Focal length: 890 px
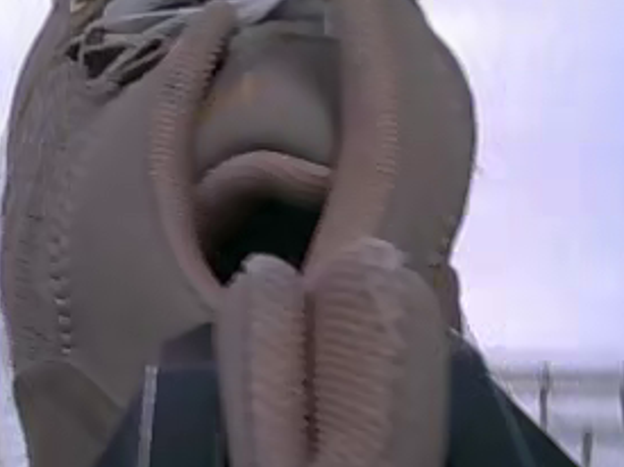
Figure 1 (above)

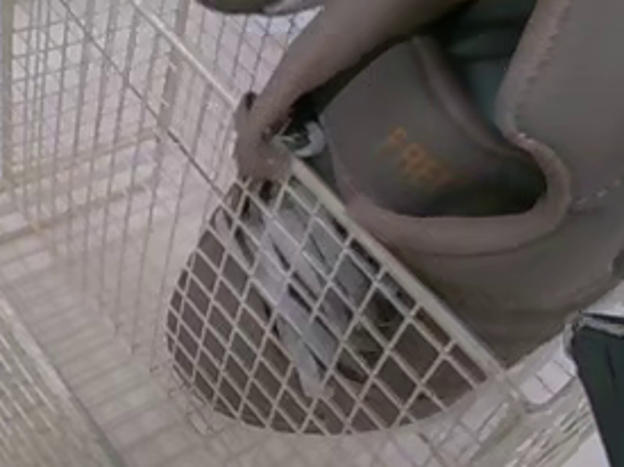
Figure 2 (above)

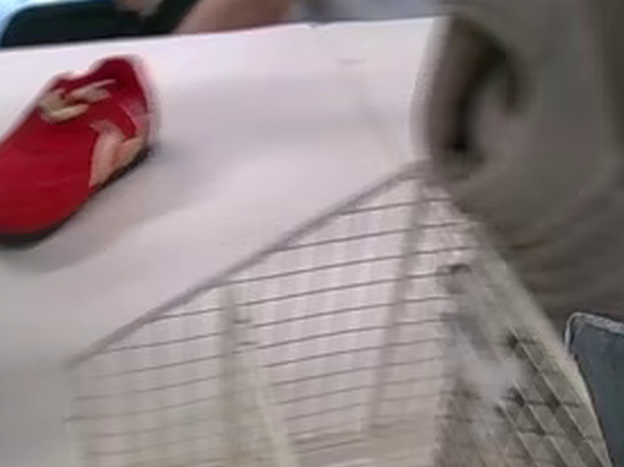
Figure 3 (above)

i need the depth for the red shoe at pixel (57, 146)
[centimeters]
55.4 cm
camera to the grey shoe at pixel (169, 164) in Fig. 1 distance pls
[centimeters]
10.7 cm
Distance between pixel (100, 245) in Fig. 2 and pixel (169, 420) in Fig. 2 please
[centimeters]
10.2 cm
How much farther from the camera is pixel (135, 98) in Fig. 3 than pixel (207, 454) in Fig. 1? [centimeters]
52.4 cm
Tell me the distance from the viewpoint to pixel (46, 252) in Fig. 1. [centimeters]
11.5 cm
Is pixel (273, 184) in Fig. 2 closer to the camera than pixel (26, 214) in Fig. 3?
yes
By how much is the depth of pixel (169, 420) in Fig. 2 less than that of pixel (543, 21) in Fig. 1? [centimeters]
32.3 cm
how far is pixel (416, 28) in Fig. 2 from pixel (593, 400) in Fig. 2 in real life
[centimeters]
10.4 cm
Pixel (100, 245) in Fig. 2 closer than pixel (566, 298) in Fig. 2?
no
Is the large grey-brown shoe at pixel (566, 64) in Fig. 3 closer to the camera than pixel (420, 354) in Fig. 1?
no
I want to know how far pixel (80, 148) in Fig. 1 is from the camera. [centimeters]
11.7 cm
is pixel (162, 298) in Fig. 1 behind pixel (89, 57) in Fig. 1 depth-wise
no
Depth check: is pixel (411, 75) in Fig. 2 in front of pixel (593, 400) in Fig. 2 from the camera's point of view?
no
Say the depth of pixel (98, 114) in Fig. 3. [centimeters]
56.6 cm
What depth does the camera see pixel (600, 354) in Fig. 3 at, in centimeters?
10.3 cm
